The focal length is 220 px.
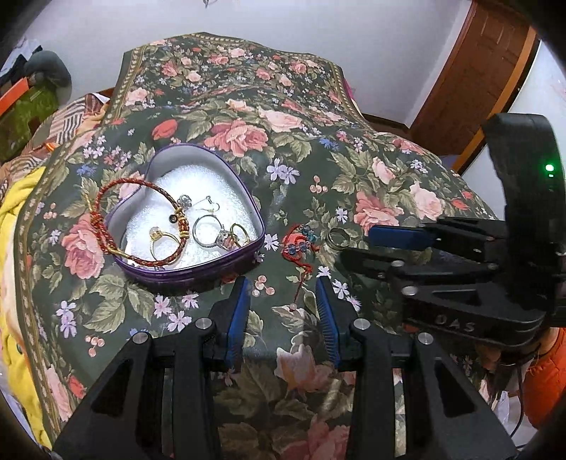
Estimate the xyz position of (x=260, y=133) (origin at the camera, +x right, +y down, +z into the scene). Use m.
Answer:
(-0.023, -0.094, 0.203)

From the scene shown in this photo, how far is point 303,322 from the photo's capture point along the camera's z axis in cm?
13.3

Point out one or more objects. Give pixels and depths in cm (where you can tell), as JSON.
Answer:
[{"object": "larger silver ring", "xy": [206, 232]}, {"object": "floral bedspread", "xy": [371, 184], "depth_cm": 22.2}, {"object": "purple heart-shaped tin", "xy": [197, 272], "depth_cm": 11.4}, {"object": "gold ring", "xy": [163, 238]}]

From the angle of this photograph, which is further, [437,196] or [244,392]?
[437,196]

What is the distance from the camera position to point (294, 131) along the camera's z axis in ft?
0.741

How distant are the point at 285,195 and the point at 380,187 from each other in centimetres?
11.7

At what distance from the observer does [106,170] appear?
154 millimetres

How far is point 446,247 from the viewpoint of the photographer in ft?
0.448

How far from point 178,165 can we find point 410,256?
0.704 feet

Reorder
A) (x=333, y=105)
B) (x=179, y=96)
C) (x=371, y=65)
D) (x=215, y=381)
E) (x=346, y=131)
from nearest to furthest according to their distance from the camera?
(x=215, y=381) < (x=346, y=131) < (x=179, y=96) < (x=333, y=105) < (x=371, y=65)

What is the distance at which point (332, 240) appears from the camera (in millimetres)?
182

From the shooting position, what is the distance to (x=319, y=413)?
0.095 m

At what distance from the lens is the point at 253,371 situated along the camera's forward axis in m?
0.106

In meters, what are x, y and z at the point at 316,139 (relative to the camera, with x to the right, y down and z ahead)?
(0.035, -0.095, 0.218)

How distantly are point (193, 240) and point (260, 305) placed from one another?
5.9 cm

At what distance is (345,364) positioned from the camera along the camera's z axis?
63 millimetres

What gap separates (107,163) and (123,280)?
13.0 centimetres

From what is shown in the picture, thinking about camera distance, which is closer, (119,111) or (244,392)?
(244,392)
